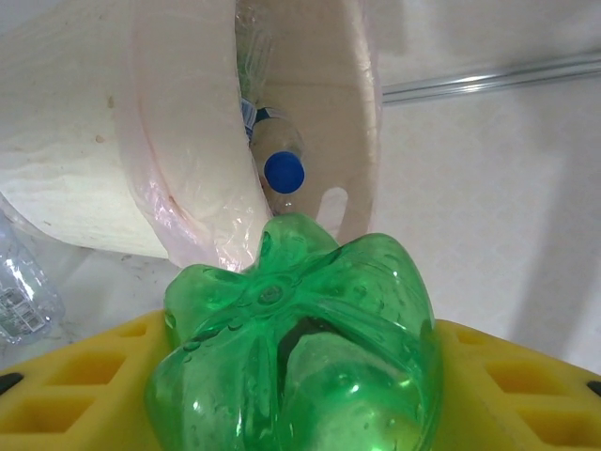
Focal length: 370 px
With y measured upward from the image's bottom edge, is the y of the green bottle at (307, 351) greater than the y of the blue-capped bottle at (276, 146)? Return JSON.
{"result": "no"}
Would the blue cap at (285, 171) lead if the blue cap at (285, 171) and the green bottle at (307, 351) got reeled in toward the camera together? Return JSON.
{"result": "no"}
In a re-render with exponential distance fog, which would show weaker contrast, the green bottle at (307, 351) or the blue cap at (285, 171)? Return JSON.
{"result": "the blue cap"}
